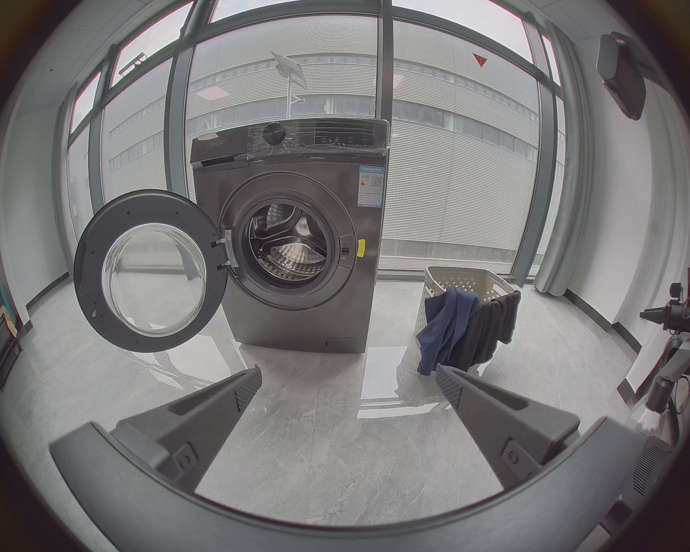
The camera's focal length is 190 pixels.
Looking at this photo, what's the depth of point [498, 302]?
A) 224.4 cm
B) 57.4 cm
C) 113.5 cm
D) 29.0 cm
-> B
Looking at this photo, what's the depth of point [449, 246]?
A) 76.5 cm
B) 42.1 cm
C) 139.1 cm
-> C
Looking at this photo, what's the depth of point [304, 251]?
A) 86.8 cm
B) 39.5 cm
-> A
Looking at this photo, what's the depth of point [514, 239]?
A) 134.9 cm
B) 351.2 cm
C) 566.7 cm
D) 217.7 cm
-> A
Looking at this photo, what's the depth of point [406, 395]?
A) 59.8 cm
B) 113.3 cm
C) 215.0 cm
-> A
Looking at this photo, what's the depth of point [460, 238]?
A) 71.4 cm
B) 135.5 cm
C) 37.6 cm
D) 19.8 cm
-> B
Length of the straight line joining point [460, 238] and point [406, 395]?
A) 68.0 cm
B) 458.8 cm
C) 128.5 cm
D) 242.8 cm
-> C
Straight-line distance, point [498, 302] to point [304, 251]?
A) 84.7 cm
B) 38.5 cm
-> A
